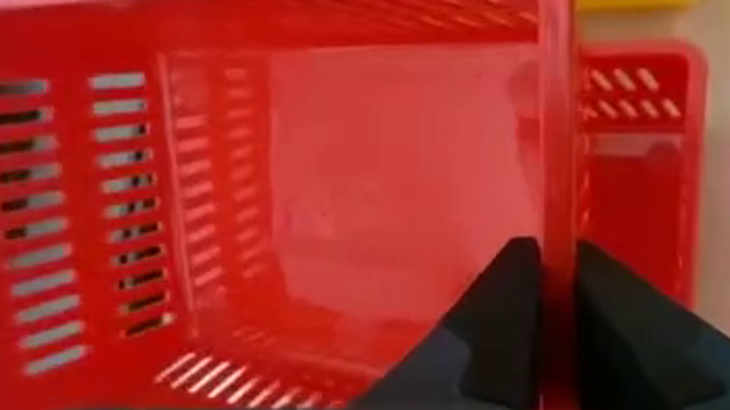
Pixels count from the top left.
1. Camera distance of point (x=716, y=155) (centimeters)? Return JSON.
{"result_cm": 19.6}
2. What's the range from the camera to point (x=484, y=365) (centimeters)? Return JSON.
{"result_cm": 6.5}
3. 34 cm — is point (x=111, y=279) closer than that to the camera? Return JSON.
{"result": true}
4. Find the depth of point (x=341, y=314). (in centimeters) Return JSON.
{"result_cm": 18.4}
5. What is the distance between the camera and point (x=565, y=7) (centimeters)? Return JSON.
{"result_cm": 7.7}
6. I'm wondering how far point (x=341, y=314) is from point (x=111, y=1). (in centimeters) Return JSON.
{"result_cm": 9.6}
